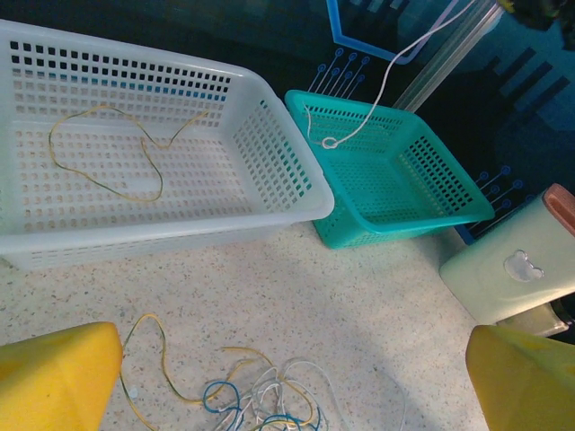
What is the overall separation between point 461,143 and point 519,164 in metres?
0.130

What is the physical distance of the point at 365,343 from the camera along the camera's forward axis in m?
0.440

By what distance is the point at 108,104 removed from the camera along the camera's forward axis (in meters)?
0.432

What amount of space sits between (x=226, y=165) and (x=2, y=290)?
0.298 m

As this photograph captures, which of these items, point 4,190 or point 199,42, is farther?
point 199,42

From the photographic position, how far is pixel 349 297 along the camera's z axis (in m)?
0.475

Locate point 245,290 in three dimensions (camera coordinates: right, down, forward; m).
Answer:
(-0.049, 0.088, 0.408)

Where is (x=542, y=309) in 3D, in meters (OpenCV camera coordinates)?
(0.388, 0.144, 0.527)

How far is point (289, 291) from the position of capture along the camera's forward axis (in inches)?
17.15

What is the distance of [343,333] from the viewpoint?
0.435 metres

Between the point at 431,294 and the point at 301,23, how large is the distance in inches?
19.53

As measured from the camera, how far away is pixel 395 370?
437 mm

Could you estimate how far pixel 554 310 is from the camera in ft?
1.705

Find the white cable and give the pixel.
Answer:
(375,101)

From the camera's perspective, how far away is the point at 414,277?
565 mm

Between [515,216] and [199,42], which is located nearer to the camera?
[515,216]

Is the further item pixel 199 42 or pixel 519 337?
pixel 199 42

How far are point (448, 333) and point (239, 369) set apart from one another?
0.338 metres
